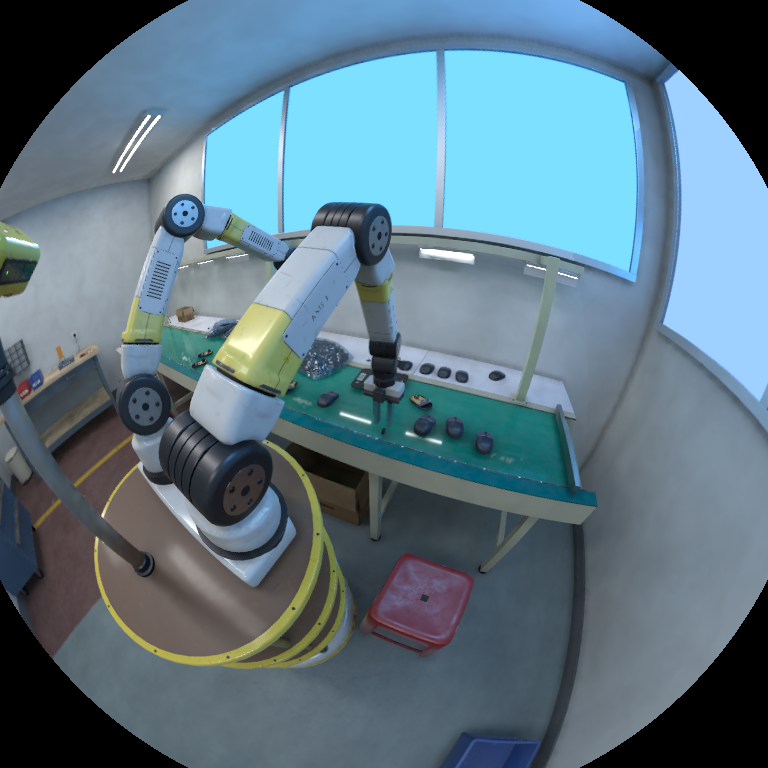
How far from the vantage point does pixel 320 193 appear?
1180mm

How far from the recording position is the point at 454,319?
4.222ft

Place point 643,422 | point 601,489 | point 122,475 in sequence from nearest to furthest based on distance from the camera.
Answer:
point 643,422 < point 601,489 < point 122,475

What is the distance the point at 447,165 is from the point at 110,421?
3745mm

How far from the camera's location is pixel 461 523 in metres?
1.283

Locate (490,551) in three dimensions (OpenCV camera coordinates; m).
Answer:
(0.572, 0.899, 1.112)

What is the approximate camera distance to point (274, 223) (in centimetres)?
137.7

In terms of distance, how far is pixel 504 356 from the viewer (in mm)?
1267

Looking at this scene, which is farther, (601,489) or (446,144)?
(601,489)

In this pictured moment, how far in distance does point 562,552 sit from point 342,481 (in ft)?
4.694

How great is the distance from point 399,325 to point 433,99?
130.1 cm

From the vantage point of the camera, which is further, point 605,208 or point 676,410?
point 605,208

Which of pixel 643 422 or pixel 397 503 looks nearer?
pixel 643 422

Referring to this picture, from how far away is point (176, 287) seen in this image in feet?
7.156

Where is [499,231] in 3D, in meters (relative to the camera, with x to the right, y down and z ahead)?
(0.531, -0.702, 0.971)

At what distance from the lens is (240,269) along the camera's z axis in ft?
5.528

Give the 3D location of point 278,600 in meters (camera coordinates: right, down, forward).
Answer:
(-0.163, 0.333, 0.278)

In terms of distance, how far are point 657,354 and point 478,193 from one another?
3.774ft

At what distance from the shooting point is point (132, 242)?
5.878ft

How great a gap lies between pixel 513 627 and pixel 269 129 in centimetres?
317.0

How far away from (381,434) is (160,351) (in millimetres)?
677

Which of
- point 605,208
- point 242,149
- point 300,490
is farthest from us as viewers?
point 242,149

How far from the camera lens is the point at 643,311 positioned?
0.804 metres
